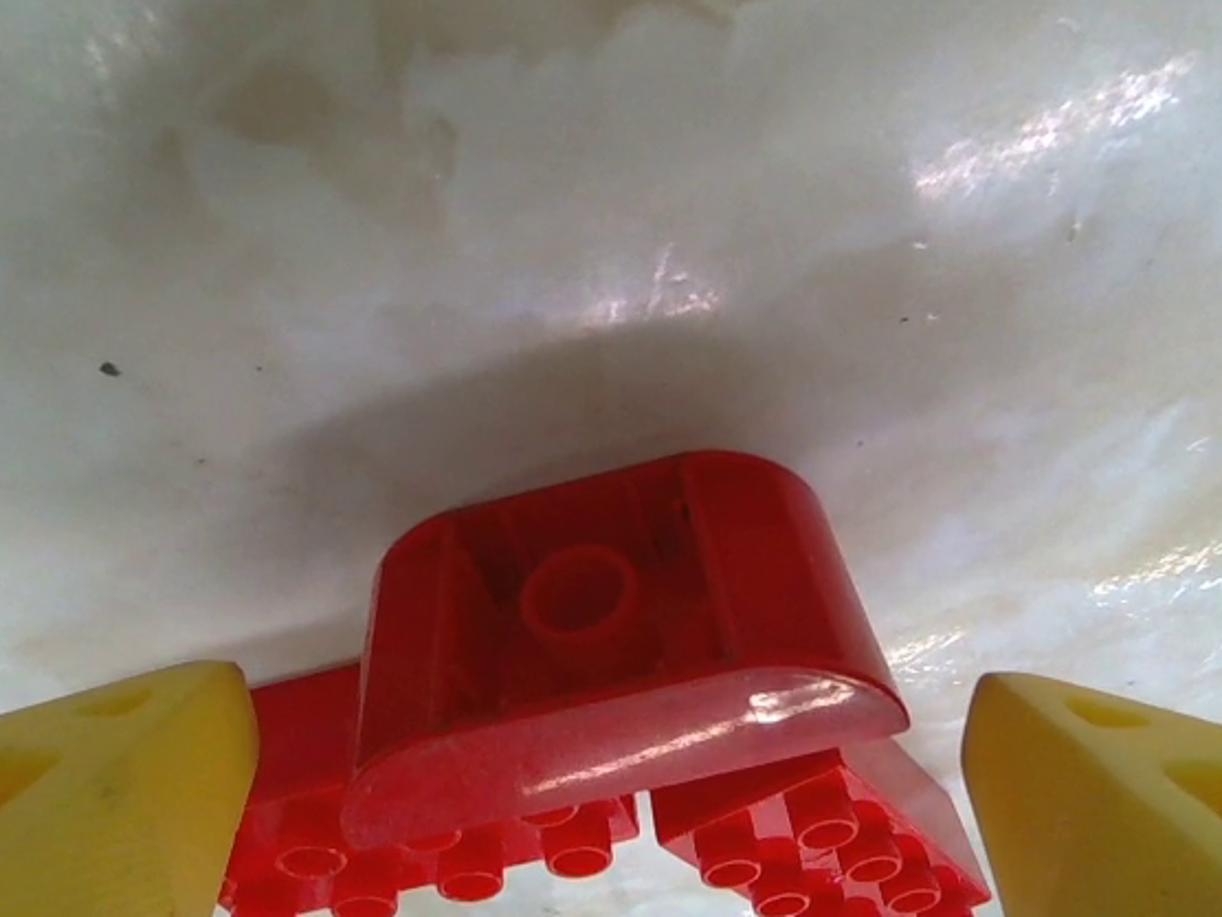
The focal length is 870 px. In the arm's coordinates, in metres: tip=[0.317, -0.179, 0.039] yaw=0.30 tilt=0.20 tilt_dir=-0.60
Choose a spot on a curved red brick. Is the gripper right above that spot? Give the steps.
Curved red brick: at (618, 621)
Spot straight below the gripper: (610, 712)
Error right in the image ≈ 0.001 m
Error up in the image ≈ 0.013 m
Image right, in the arm's axes = (cos(yaw), sin(yaw)) = (cos(0.30), sin(0.30)) = (0.955, 0.296)
Image up, in the arm's axes = (-sin(yaw), cos(yaw)) = (-0.296, 0.955)
Move = error right × image right + error up × image up = 0.001 × (0.955, 0.296) + 0.013 × (-0.296, 0.955) = (-0.003, 0.013) m
Target = tip + move = (0.317, -0.179) + (-0.003, 0.013) = (0.314, -0.166) m
Distance to move = √((-0.003)² + 0.013²) = 0.013 m
Lined up (within 0.02 m)? 0.013 < 0.02, so yes
